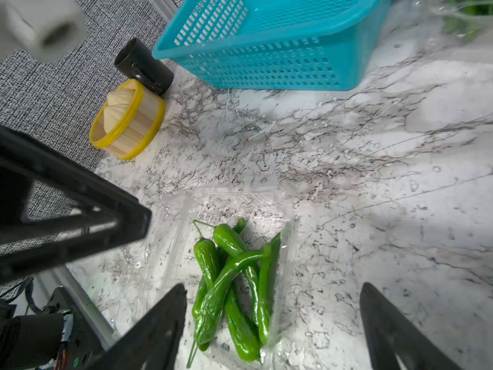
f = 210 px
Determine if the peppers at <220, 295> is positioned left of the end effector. yes
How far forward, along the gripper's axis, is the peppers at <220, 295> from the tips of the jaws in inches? 2.6 inches
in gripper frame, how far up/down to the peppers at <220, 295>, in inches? down 3.5 inches
